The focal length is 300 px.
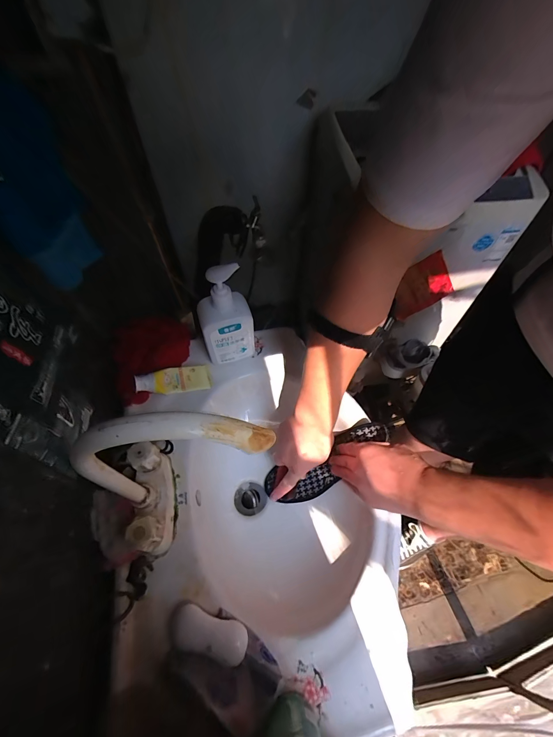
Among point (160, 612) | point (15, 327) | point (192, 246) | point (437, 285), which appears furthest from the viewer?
point (192, 246)

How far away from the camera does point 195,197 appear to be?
94.9cm

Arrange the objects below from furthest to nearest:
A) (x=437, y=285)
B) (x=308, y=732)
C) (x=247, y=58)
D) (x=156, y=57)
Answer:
1. (x=437, y=285)
2. (x=247, y=58)
3. (x=156, y=57)
4. (x=308, y=732)

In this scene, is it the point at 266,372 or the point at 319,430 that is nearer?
the point at 319,430

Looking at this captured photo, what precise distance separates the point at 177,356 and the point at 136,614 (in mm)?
371

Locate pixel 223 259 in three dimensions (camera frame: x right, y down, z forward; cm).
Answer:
(-15.9, -33.1, 95.2)

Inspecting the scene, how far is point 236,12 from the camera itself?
639 millimetres

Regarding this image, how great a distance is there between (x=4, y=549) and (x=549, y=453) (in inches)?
24.79

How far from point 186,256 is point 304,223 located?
0.454 m

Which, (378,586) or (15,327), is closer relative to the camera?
(15,327)

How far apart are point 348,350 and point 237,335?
200 millimetres

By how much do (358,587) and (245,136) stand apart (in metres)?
1.053

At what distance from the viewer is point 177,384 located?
516mm

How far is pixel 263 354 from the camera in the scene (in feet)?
1.876

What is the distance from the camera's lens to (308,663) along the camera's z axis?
0.325 m

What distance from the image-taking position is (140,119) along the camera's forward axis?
646 mm

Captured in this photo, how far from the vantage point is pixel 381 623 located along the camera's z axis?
34.1 cm

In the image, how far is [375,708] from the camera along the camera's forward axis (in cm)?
30.0

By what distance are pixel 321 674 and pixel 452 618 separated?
2.786ft

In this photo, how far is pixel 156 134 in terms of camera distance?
2.305ft

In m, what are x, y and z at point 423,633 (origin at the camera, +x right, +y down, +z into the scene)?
(0.441, 0.798, 0.845)

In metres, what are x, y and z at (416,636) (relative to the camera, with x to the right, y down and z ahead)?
(0.422, 0.806, 0.844)

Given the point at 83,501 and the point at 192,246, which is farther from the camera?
the point at 192,246
